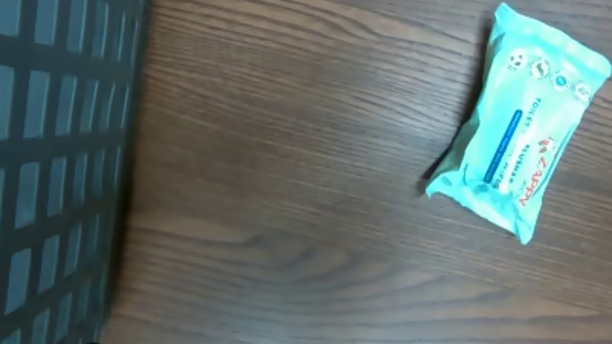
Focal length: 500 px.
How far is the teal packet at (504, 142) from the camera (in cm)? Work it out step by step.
Actual size ≈ 12.4 cm
Opposite edges: (471, 210), (559, 30)
Size in the image = √((559 − 471)² + (210 − 30)²) = 200 px
Distance = focal length × actual size / size in the image = 500 × 12.4 / 200 = 31.0 cm
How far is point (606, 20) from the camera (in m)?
0.326
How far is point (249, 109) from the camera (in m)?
0.334
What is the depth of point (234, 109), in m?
0.334
